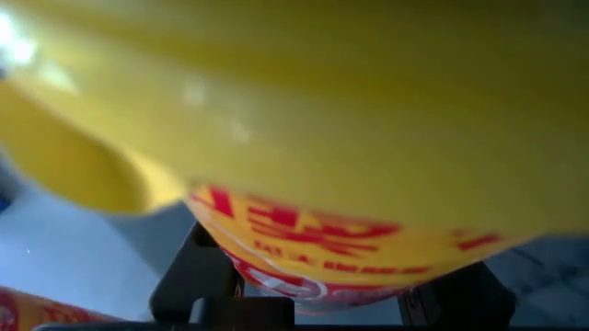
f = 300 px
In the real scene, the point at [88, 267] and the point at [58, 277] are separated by 0.030 meters, point to point.
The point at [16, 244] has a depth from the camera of 0.328 meters.
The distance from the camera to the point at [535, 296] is 0.208 meters.
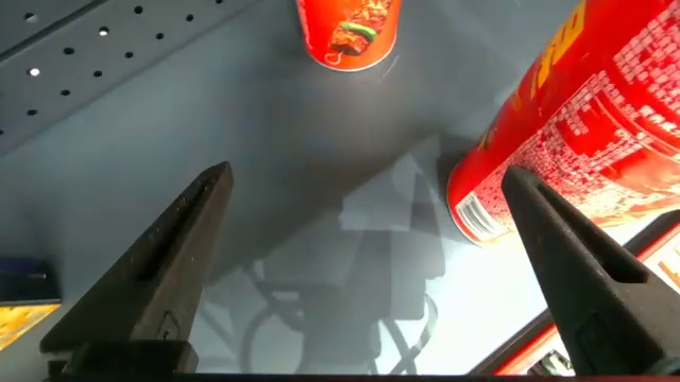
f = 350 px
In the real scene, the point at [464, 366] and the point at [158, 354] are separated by 0.169 meters, point to point.
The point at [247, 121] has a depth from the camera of 0.227 meters.
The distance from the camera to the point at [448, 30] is 0.237 meters.
